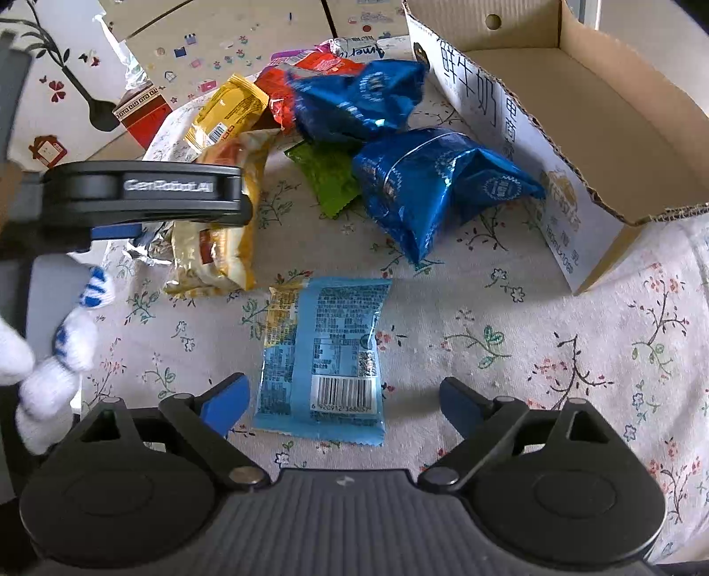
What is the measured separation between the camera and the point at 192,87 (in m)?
0.362

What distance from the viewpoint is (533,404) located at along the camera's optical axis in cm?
13.6

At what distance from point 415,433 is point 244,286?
12.4 cm

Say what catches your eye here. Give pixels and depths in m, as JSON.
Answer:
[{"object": "open cardboard box", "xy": [576, 89], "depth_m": 0.200}, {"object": "light-blue packet", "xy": [323, 349], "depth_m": 0.166}]

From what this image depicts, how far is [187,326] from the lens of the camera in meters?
0.203

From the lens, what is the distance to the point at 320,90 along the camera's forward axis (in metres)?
0.152

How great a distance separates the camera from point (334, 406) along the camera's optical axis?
0.154m

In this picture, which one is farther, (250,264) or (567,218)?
(250,264)

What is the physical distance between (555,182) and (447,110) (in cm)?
14.3

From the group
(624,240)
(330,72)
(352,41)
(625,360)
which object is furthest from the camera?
(352,41)

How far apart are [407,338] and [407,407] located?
36mm

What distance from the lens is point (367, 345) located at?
0.160 metres

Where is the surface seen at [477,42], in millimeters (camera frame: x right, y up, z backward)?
(134, 265, -237)

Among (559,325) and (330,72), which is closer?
(559,325)

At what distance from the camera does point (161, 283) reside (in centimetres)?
22.6

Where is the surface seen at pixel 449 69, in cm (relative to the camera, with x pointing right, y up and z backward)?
(7.7, 17.2, -19.0)

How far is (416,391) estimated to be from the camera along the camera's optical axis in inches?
6.06

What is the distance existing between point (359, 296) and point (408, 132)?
9.4 cm
